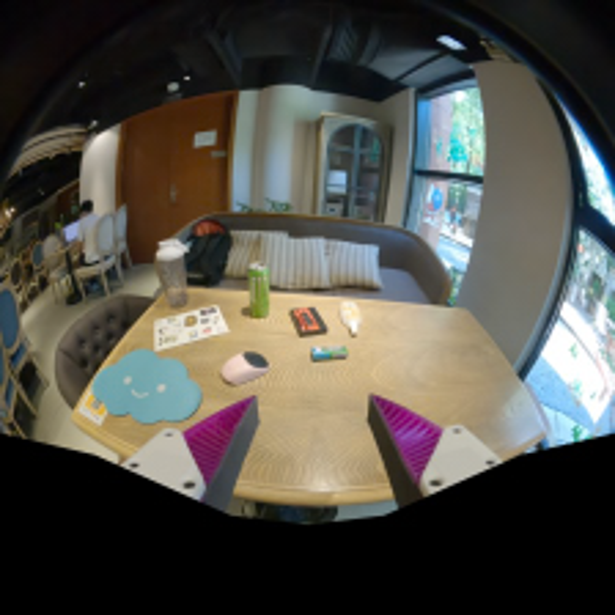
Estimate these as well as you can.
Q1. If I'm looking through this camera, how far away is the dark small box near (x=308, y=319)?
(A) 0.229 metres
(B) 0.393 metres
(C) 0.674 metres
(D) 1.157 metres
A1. (C)

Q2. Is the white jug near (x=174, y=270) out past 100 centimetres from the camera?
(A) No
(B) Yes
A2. (A)

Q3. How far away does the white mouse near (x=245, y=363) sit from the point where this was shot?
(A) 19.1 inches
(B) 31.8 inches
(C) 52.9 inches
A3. (A)

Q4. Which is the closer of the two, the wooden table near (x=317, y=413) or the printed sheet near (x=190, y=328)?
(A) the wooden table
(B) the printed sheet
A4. (A)

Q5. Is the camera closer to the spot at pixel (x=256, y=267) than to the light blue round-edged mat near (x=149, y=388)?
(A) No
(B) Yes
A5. (A)

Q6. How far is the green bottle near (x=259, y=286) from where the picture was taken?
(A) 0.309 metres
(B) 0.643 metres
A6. (B)

